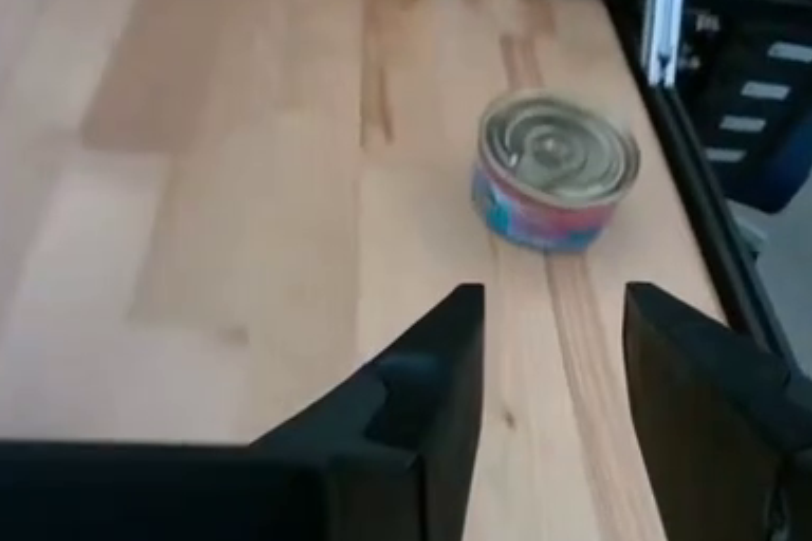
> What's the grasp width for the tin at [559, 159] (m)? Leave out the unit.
0.074
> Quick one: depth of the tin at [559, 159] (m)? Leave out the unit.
0.344
